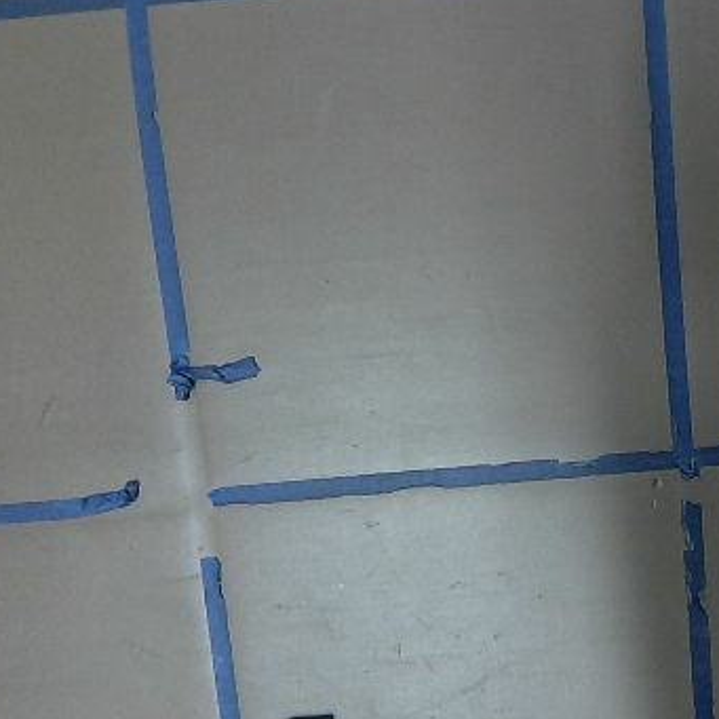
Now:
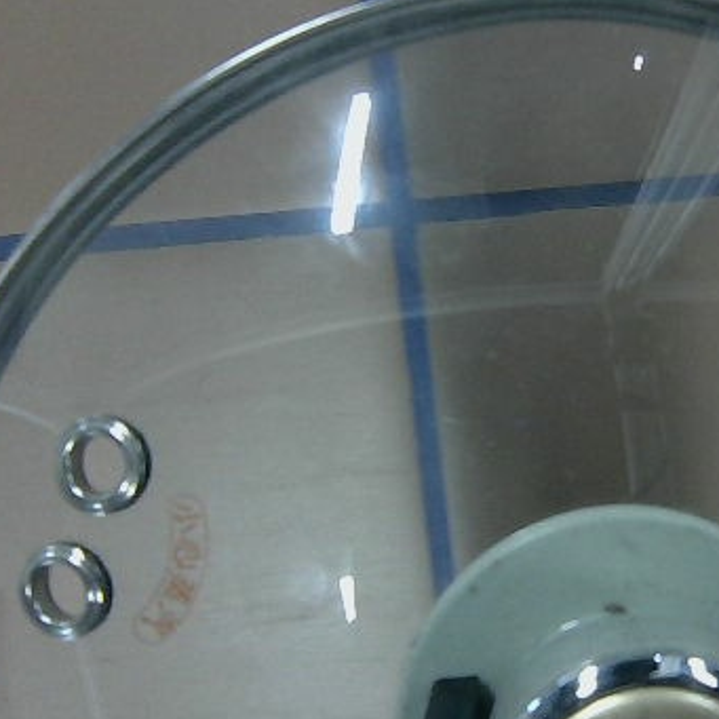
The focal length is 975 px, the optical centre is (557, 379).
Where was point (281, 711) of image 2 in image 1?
[519, 408]
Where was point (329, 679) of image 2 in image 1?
[563, 380]
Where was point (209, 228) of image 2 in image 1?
out of view
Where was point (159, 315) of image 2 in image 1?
[429, 42]
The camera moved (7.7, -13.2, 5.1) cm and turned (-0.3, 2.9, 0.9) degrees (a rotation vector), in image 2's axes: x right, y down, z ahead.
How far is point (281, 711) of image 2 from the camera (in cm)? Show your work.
In image 1: (519, 408)
Lens distortion: small
Corrected for the turn = (519, 408) rotated by (0.3, -2.9, -0.9) degrees = (470, 404)
Shift in y = 404 - 711 = -307 px
Pixels from centre = 404 - 379 = 25 px
Depth = (focal length × move down - pixels from centre × move ahead) / shift = (975 × (-13.2) - 25 × 5.1) / (-307) = (-12870 - 127.5) / (-307) = -12997.5 / (-307) = 42.3 cm
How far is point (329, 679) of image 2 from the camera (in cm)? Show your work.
In image 1: (563, 380)
Lens distortion: small
Corrected for the turn = (563, 380) rotated by (0.3, -2.9, -0.9) degrees = (514, 375)
Shift in y = 375 - 679 = -304 px
Pixels from centre = 375 - 379 = -4 px
Depth = (focal length × move down - pixels from centre × move ahead) / shift = (975 × (-13.2) - (-4) × 5.1) / (-304) = (-12870 - (-20.4)) / (-304) = -12849.6 / (-304) = 42.3 cm
